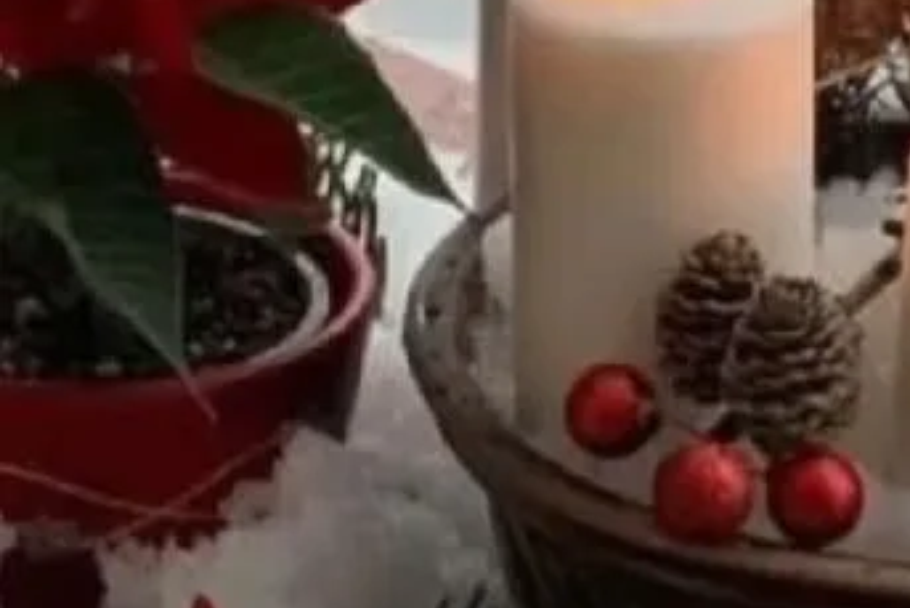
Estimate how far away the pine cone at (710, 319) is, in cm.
75.9
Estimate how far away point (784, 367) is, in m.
0.75
